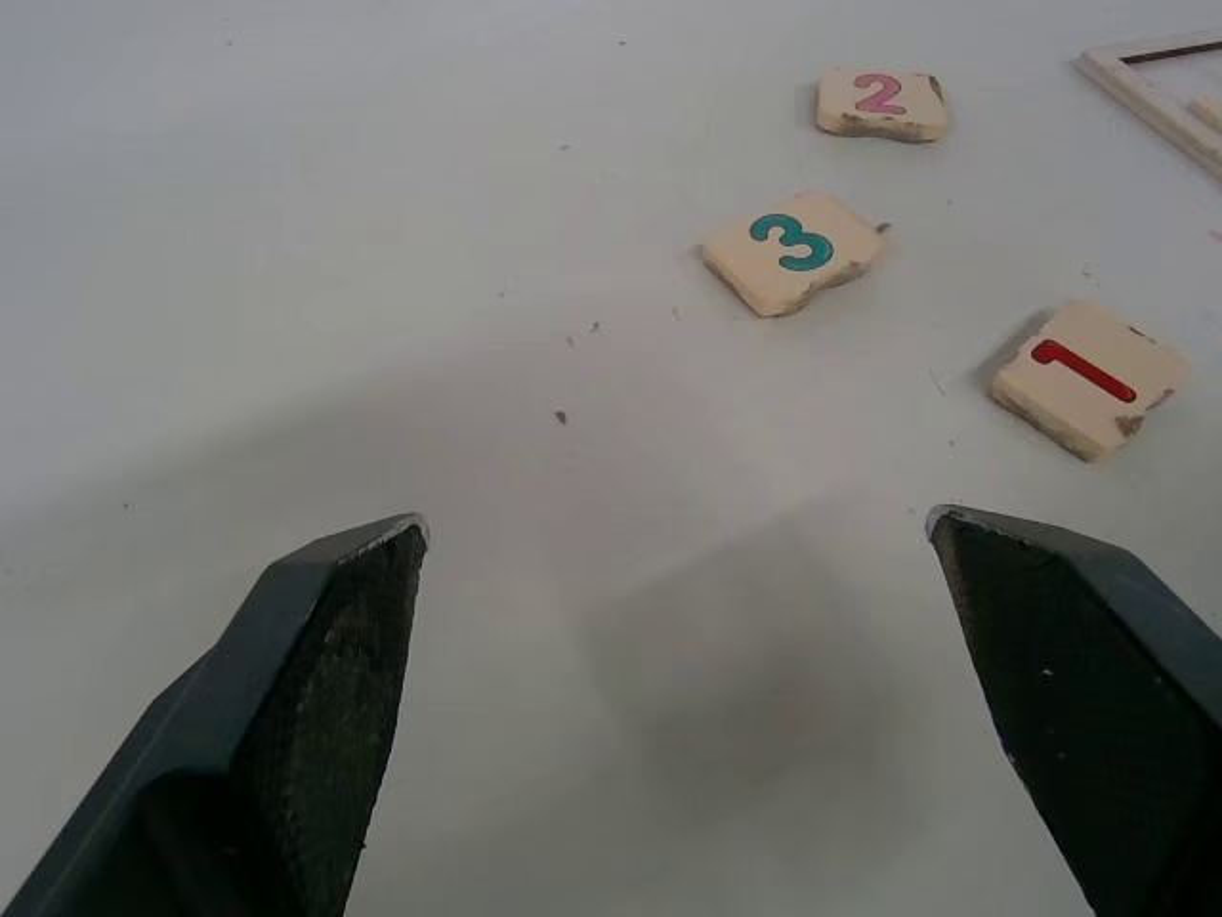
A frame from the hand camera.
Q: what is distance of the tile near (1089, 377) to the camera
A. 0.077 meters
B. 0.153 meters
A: B
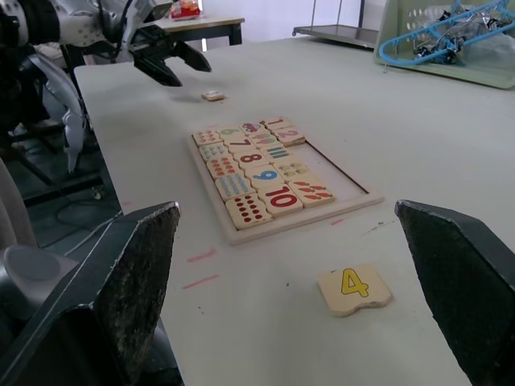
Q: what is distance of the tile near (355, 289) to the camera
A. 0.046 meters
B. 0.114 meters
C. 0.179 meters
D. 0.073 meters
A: C
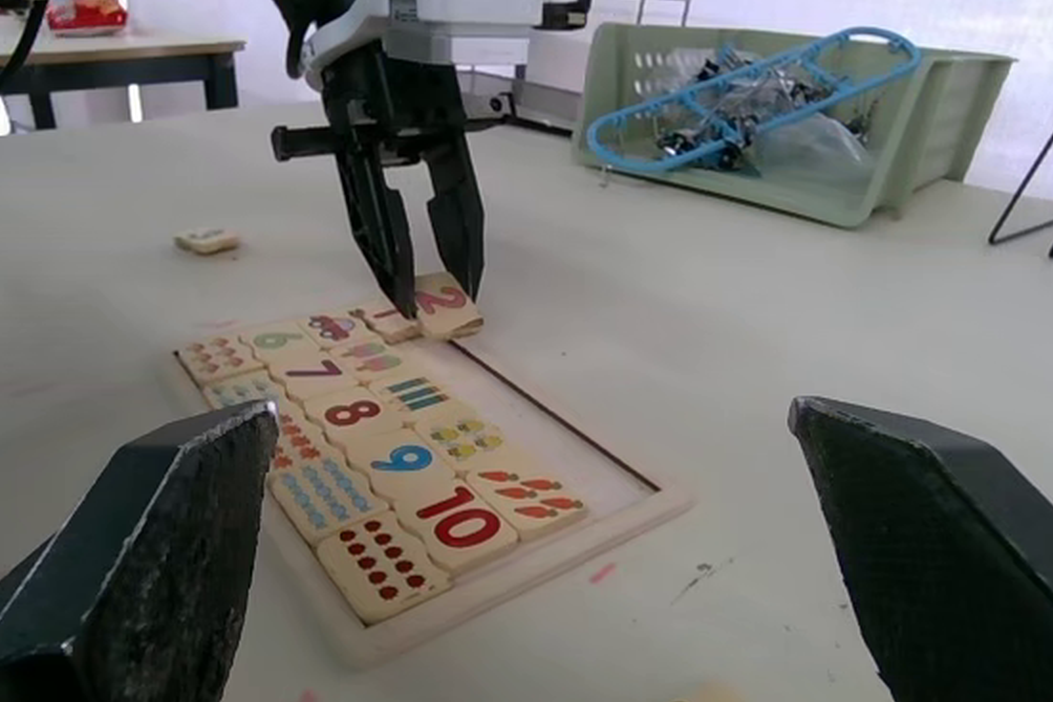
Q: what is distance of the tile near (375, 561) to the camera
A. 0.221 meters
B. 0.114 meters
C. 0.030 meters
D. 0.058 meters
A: A
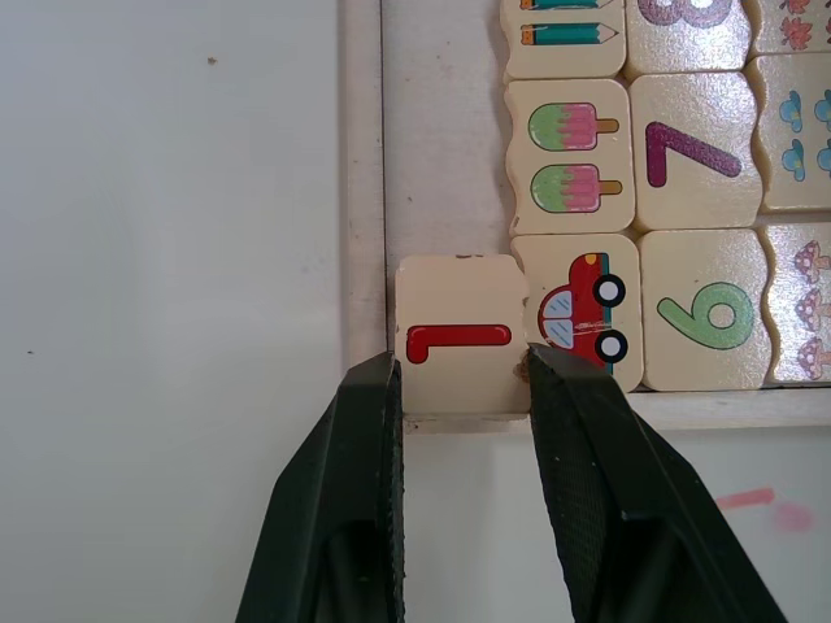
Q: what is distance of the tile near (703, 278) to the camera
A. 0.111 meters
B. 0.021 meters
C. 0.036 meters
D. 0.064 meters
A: A
